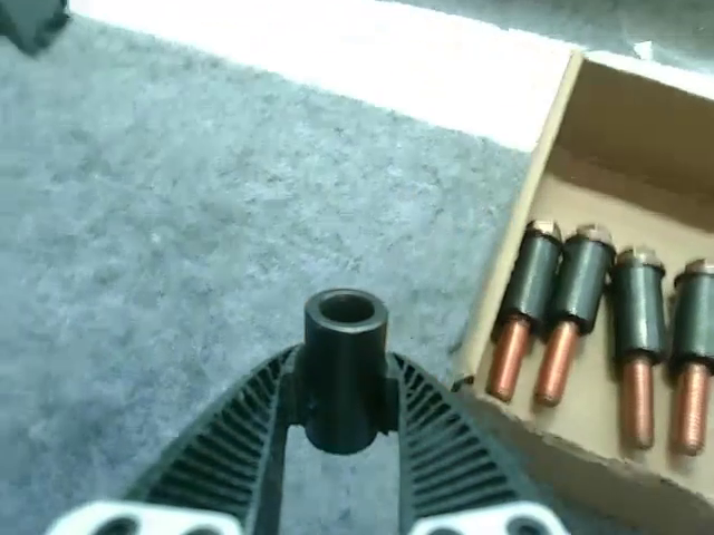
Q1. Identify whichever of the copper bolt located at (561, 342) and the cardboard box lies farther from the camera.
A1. the cardboard box

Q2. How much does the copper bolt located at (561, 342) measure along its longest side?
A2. 1.3 in

